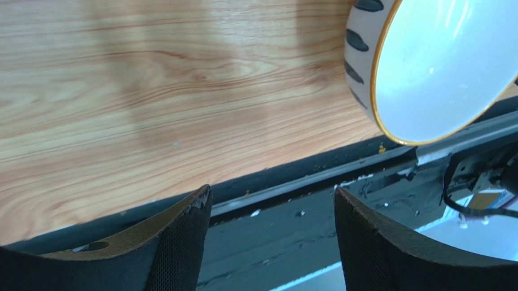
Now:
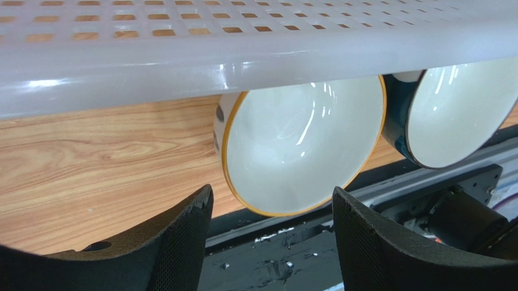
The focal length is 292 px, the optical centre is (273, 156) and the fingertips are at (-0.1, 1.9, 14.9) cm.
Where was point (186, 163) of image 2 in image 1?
[284, 91]
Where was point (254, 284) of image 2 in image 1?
[324, 234]
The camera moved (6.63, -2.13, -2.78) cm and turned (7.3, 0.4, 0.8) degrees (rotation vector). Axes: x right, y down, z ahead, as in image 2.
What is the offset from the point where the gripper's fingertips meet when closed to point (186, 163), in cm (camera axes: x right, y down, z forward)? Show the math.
In image 1: (284, 91)
Lens distortion: small
With the camera's turn undone = (284, 91) rotated by (-7.3, -0.4, -0.8) degrees = (281, 129)
Parallax in x = 281 - 186 = 95 px
Pixels from centre = 281 - 273 = 8 px
Depth = (focal length × move right - pixels from centre × move ahead) / parallax = (292 × 6.63 - 8 × (-2.78)) / 95 = (1935.96 - (-22.24)) / 95 = 1958.2 / 95 = 20.6 cm
Right of the camera = (x - centre x) × depth / focal length = (186 - 273) × 20.6 / 292 = -6.1 cm
Down from the camera = (y - centre y) × depth / focal length = (163 - 156) × 20.6 / 292 = 0.5 cm
Offset = (right, down, depth) - fingertips = (-6.1, 0.5, 20.6) - (-0.1, 1.9, 14.9) = (-6.0, -1.4, 5.7) cm
Between the fingers? no
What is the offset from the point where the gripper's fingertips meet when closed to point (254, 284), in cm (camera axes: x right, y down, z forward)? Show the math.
In image 1: (324, 234)
Lens distortion: small
With the camera's turn undone = (324, 234) rotated by (-7.3, -0.4, -0.8) degrees = (325, 275)
Parallax in x = 325 - 254 = 71 px
Pixels from centre = 325 - 273 = 52 px
Depth = (focal length × move right - pixels from centre × move ahead) / parallax = (292 × 6.63 - 52 × (-2.78)) / 71 = (1935.96 - (-144.56)) / 71 = 2080.52 / 71 = 29.3 cm
Right of the camera ≈ -1.9 cm
Down from the camera ≈ 13.0 cm
Offset = (right, down, depth) - fingertips = (-1.9, 13.0, 29.3) - (-0.1, 1.9, 14.9) = (-1.8, 11.1, 14.4) cm
Between the fingers? no
